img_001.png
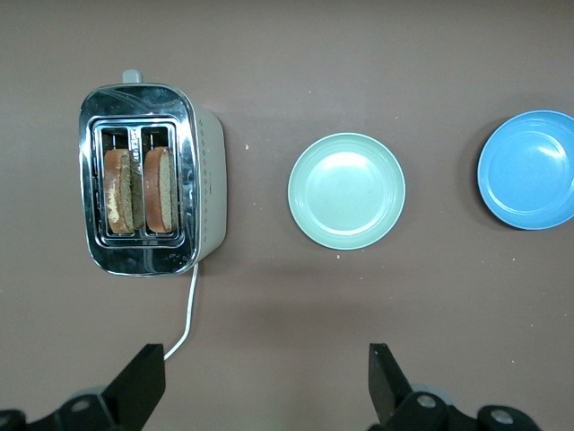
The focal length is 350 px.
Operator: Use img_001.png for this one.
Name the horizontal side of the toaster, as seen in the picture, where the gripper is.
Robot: right
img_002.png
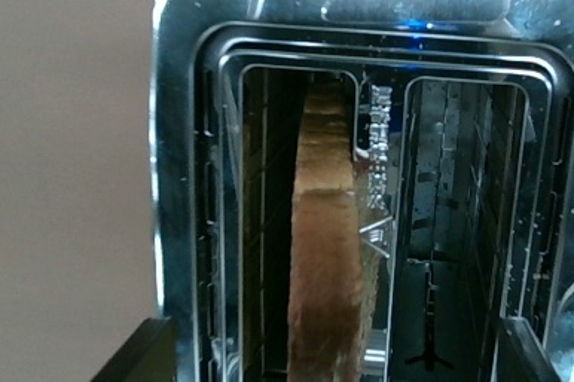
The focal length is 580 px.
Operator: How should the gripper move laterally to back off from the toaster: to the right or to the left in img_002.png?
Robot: left
